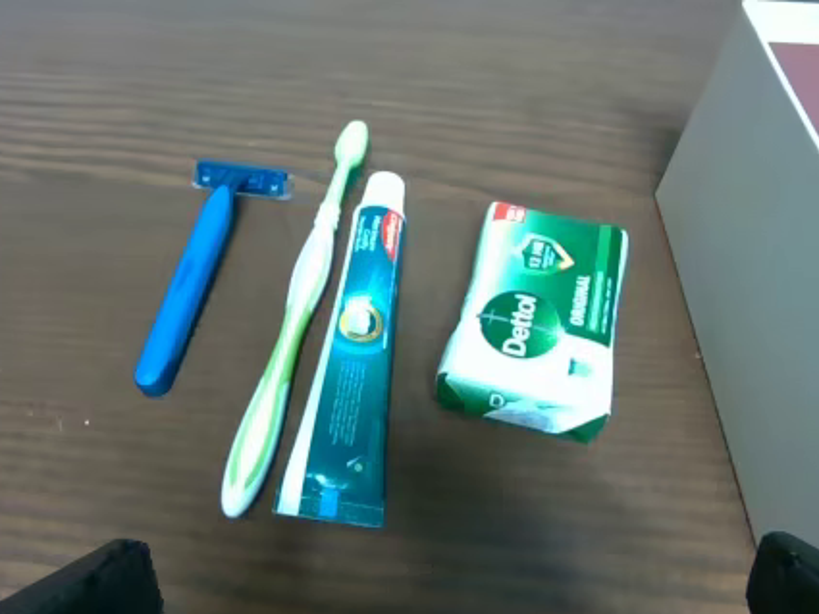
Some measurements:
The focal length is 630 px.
Zoomed in at the top of this image and scrolling down, which of the toothpaste tube seen at 332,489 or the soap seen at 525,368 comes into view first?
The soap
If I drag the toothpaste tube seen at 332,489 straight toward the soap seen at 525,368, which way does it move in the image, right or left?
Right
A hand sweeping in sideways from the right side of the frame would come level with which one first, the soap seen at 525,368 or the green toothbrush seen at 251,453?
The soap
Scanning the photo bottom row first and moving up, which gets encountered earlier, the soap seen at 525,368 or the toothpaste tube seen at 332,489?
The toothpaste tube
Splitting the photo down the middle, which half would be safe to throw away if the blue razor seen at 230,179 is needed, right or left?
Right
The green toothbrush seen at 251,453 would fall on which page of a book spread, left or right, if the image is printed mirrored?
Right
